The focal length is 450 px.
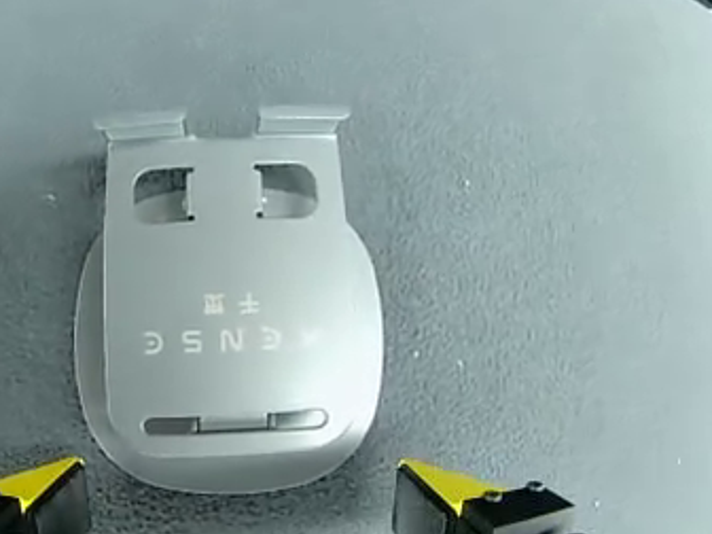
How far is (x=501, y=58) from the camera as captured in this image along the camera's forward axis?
160 millimetres

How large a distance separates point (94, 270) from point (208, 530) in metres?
0.080

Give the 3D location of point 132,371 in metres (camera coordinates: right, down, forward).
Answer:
(-0.049, 0.023, 0.088)

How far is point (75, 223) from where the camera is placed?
10.7 centimetres

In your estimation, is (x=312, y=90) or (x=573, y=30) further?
(x=573, y=30)

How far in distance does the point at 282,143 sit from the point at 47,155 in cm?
7.3

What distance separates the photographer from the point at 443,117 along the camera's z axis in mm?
145

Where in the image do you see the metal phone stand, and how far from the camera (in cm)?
(229, 327), 9.6 cm

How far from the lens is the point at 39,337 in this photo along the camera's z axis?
0.099m

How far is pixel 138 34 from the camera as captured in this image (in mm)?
123

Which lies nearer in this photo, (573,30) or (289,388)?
(289,388)

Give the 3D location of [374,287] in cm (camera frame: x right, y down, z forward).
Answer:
(0.5, 0.6, 12.6)

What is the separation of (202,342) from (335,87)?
91mm

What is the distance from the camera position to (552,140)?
0.519 feet

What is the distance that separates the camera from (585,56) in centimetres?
17.9

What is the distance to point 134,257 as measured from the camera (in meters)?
0.093

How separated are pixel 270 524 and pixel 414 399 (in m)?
0.054

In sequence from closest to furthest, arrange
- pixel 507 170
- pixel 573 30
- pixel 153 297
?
pixel 153 297 → pixel 507 170 → pixel 573 30
